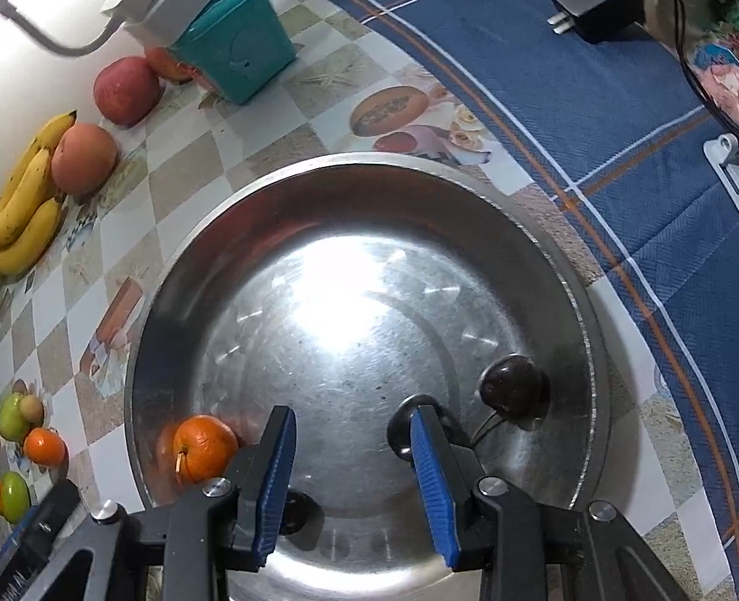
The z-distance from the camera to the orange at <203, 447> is 6.4 in.
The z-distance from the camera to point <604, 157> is 7.0 in.
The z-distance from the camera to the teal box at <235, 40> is 8.4 in.
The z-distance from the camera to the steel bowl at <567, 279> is 5.4 in.
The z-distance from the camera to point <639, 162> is 6.8 in.
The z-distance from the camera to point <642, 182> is 6.6 in.
